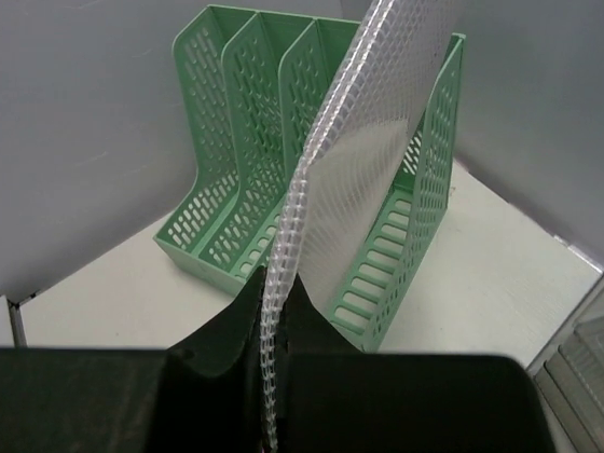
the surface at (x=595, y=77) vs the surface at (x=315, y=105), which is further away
The surface at (x=315, y=105)

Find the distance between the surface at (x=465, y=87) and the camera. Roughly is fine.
Roughly 0.57 m

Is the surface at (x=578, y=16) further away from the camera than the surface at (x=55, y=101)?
No

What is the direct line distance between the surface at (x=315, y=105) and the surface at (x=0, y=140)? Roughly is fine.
Roughly 0.42 m

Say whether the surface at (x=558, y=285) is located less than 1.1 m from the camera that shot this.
Yes

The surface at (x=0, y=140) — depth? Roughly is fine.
Roughly 0.55 m

